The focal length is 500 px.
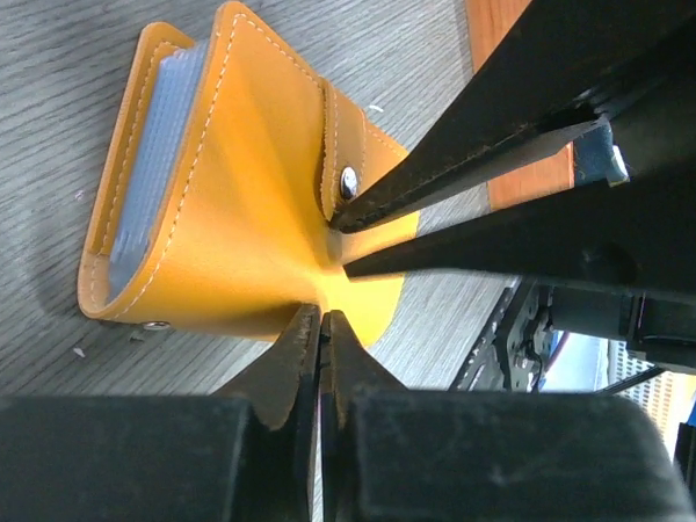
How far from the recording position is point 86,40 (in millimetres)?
107

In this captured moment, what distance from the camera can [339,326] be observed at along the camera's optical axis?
0.122 metres

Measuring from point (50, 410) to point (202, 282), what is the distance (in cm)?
8.0

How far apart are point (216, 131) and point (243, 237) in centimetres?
2.5

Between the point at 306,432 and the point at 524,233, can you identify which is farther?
the point at 524,233

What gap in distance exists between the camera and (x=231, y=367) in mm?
155

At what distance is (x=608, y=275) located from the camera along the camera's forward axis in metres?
0.084

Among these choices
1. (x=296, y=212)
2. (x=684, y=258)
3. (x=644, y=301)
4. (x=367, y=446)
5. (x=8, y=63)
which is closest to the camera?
(x=367, y=446)

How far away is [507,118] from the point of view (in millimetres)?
93

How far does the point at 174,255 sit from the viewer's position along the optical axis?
104mm

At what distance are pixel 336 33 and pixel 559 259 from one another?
0.127 meters

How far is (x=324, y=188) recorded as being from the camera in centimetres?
13.7

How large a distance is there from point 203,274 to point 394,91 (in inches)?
5.49

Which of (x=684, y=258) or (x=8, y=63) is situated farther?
(x=8, y=63)

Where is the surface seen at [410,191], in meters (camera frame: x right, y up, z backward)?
(0.014, 0.016, -0.118)

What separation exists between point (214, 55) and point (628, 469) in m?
0.104

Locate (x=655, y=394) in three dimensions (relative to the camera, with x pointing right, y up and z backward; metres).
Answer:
(0.449, -0.195, -0.749)

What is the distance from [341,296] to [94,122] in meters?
0.082

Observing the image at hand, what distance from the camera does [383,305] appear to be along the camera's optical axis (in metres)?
0.172

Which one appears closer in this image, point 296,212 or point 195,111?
point 195,111

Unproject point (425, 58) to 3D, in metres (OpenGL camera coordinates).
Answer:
(0.036, 0.094, -0.233)

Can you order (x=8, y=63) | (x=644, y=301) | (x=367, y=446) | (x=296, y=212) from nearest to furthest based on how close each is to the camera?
(x=367, y=446)
(x=8, y=63)
(x=296, y=212)
(x=644, y=301)

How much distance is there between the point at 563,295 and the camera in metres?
0.406
